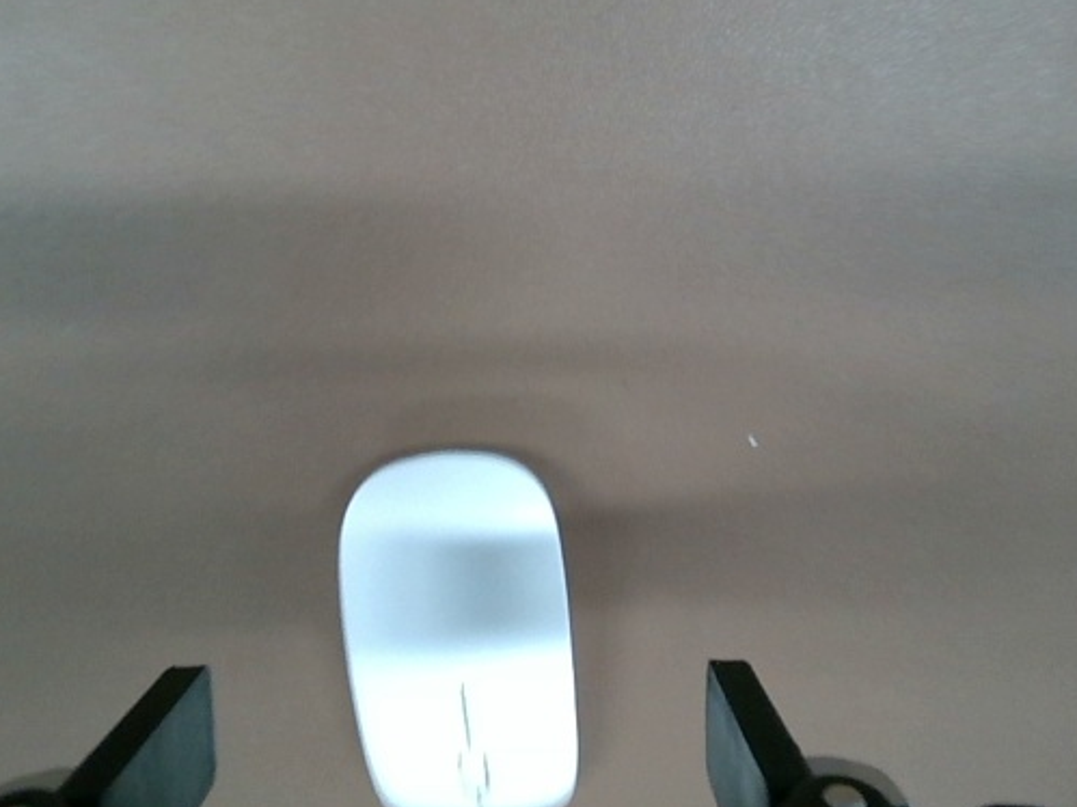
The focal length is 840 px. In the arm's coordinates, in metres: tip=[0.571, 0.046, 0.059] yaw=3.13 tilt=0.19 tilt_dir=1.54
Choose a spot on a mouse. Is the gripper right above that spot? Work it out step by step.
Mouse: at (458, 637)
Where the gripper would land: (476, 545)
Error right in the picture ~ -0.006 m
Error up in the picture ~ -0.026 m
Picture right, in the arm's axes = (cos(yaw), sin(yaw)) = (cos(3.13), sin(3.13)) = (-1.000, 0.012)
Picture up, in the arm's axes = (-sin(yaw), cos(yaw)) = (-0.012, -1.000)
Move = error right * picture right + error up * picture up = -0.006 * (-1.000, 0.012) + (-0.026) * (-0.012, -1.000) = (0.006, 0.026) m
Target = tip + move = (0.571, 0.046) + (0.006, 0.026) = (0.577, 0.072) m
Length of the move = sqrt(0.006**2 + 0.026**2) = 0.027 m
Lined up (within 0.02 m)? 0.027 >= 0.02, so no
